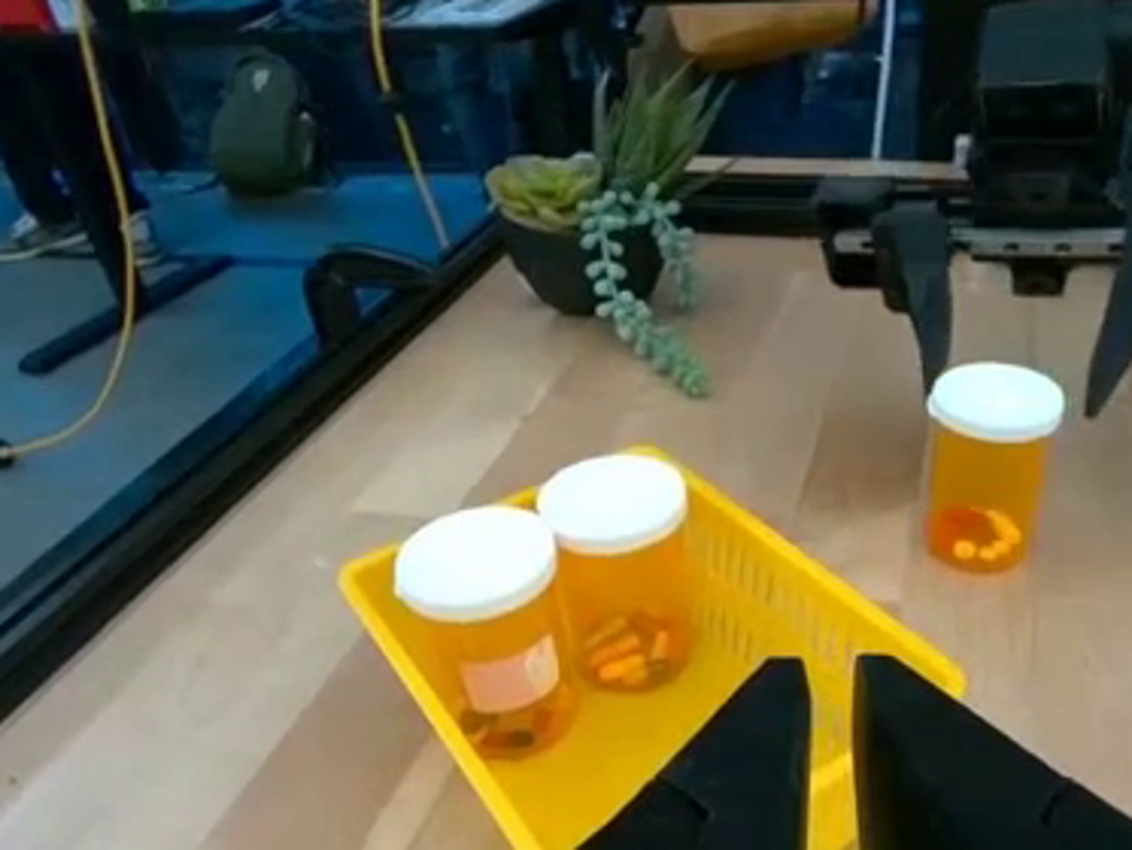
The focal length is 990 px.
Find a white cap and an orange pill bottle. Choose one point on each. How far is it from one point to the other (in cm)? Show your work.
White cap: at (614, 496), depth ≈ 29.9 cm
Orange pill bottle: at (477, 557), depth ≈ 27.8 cm
Offset in the image plane ≈ 4.1 cm
Depth offset = 29.9 - 27.8 = 2.1 cm
Distance = sqrt(offset in the image plane^2 + depth offset^2) = sqrt(4.1^2 + 2.1^2) = 4.6 cm
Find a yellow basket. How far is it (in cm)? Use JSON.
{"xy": [781, 608], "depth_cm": 30.0}
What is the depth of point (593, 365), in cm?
51.9
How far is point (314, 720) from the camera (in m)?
0.32
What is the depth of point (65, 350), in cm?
259.7
